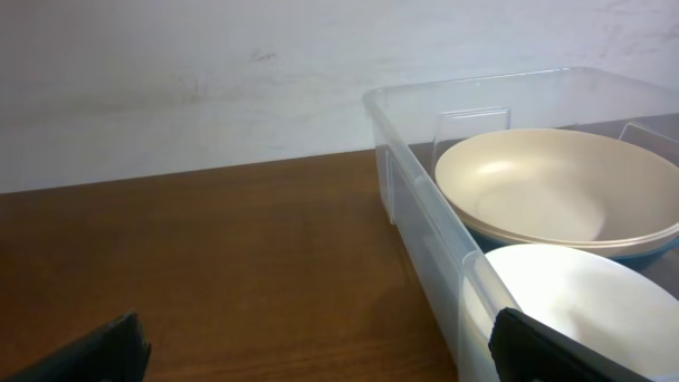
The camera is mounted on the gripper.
remaining TCP advance to the white bowl seen at 563,188: 11.3 inches.
